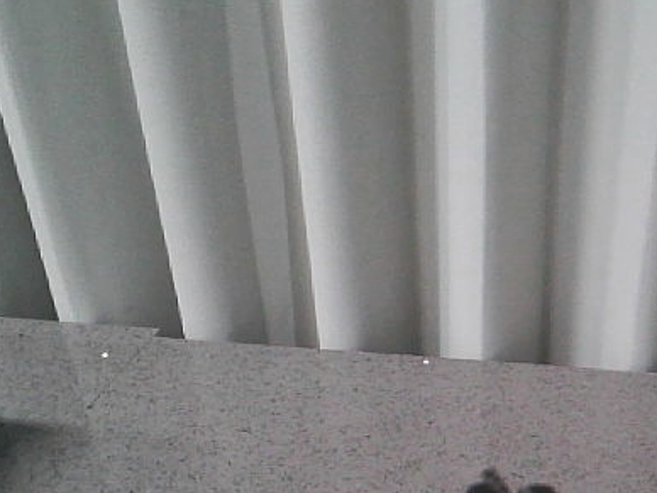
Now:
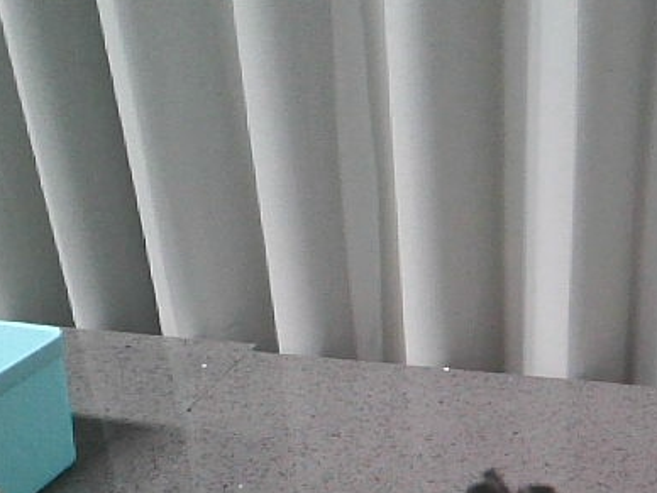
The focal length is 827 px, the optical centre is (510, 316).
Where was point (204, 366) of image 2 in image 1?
[104, 356]
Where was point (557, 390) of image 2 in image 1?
[473, 373]
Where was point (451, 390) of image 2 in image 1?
[365, 376]
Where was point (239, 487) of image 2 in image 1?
[146, 492]
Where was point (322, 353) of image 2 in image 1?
[230, 337]
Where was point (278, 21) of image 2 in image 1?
out of view
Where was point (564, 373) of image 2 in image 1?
[480, 354]
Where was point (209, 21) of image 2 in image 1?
out of view
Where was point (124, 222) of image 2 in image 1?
[7, 203]
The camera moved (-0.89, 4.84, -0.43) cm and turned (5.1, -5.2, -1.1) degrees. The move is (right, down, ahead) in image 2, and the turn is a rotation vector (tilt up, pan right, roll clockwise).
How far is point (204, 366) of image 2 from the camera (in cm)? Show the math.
Match in image 1: (104, 356)
Lens distortion: small
With the camera's turn undone = (104, 356) rotated by (-5.1, 5.2, 1.1) degrees = (189, 420)
Shift in y = 420 - 366 = 54 px
Pixels from centre = 420 - 316 = 104 px
Depth = (focal length × move down - pixels from centre × move ahead) / shift = (827 × 4.84 - 104 × (-0.43)) / 54 = (4002.68 - (-44.72)) / 54 = 4047.4 / 54 = 75.0 cm
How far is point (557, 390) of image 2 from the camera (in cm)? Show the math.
Match in image 1: (473, 373)
Lens distortion: small
With the camera's turn undone = (473, 373) rotated by (-5.1, 5.2, 1.1) degrees = (546, 448)
Shift in y = 448 - 390 = 58 px
Pixels from centre = 448 - 316 = 132 px
Depth = (focal length × move down - pixels from centre × move ahead) / shift = (827 × 4.84 - 132 × (-0.43)) / 58 = (4002.68 - (-56.76)) / 58 = 4059.44 / 58 = 70.0 cm
